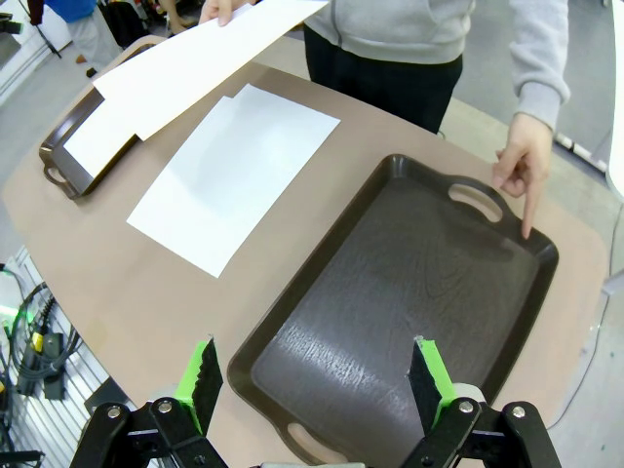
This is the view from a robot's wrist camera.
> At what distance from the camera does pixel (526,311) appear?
Around 15.5 in
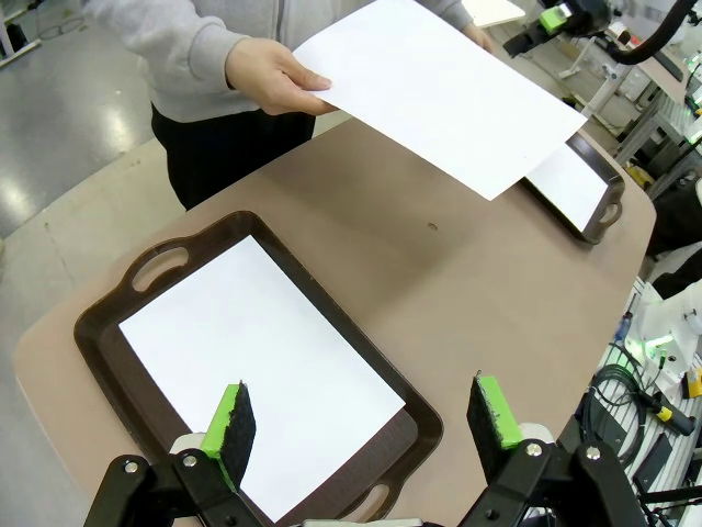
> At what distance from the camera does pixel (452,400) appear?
Around 18.8 in
